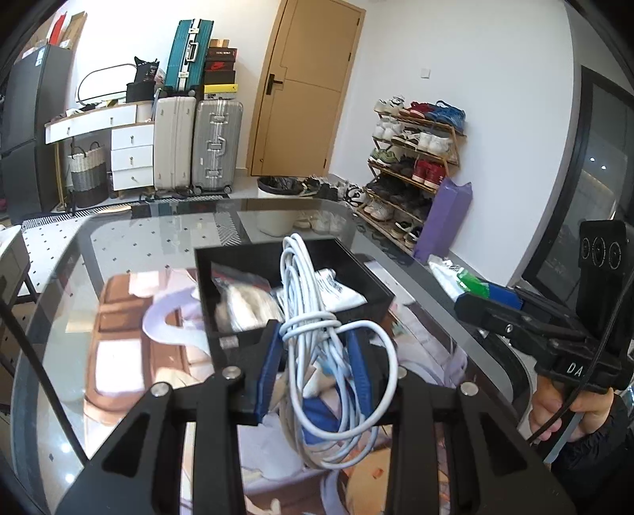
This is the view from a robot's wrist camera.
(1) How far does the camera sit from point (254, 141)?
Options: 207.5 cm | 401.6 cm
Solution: 207.5 cm
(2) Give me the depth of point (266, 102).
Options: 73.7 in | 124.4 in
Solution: 73.7 in
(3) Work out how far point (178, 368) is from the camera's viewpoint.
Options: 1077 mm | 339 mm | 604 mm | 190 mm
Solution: 190 mm
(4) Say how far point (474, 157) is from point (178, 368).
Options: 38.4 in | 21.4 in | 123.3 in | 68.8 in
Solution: 68.8 in
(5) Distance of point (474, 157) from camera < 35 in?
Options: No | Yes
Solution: No
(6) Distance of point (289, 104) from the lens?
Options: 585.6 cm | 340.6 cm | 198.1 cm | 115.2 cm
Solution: 198.1 cm
